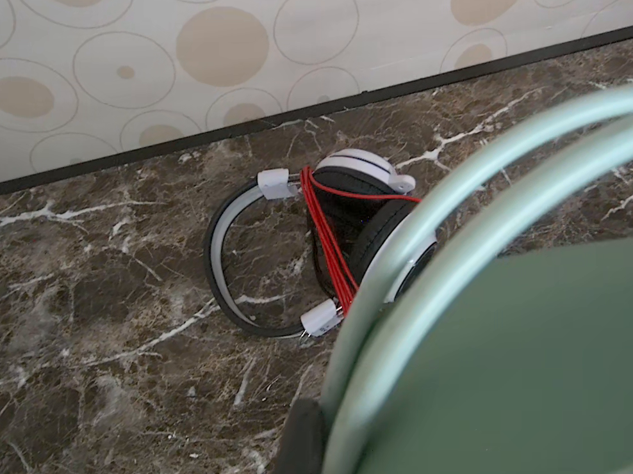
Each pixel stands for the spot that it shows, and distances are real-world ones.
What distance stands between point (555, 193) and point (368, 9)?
48.1cm

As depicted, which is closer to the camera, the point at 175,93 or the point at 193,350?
the point at 193,350

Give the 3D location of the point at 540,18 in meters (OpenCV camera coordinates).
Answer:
(0.309, -0.282, 0.551)

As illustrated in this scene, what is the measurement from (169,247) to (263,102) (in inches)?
8.32

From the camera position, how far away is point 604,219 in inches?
18.43

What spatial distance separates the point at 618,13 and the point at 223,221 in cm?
62.0

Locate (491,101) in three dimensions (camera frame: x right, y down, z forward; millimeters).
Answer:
(230, -167, 538)

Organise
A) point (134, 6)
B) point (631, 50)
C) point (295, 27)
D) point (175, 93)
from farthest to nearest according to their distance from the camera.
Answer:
1. point (631, 50)
2. point (175, 93)
3. point (295, 27)
4. point (134, 6)

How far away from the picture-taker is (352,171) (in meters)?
0.40

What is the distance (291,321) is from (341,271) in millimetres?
85

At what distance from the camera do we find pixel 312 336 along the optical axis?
41.2 centimetres

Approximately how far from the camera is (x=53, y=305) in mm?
477

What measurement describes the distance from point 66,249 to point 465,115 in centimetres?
49.9

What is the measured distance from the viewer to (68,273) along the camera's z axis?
1.609 feet

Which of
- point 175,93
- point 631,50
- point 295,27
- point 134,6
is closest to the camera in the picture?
point 134,6

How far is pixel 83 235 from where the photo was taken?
0.51 m

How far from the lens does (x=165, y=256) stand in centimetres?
48.9

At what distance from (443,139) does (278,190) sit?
8.62 inches

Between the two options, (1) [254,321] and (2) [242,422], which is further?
(1) [254,321]

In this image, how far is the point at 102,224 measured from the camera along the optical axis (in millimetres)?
510

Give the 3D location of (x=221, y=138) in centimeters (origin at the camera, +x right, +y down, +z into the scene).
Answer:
(-12.2, -12.1, 54.9)

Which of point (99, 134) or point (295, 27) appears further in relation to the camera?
point (99, 134)

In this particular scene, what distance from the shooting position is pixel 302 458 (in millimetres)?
74
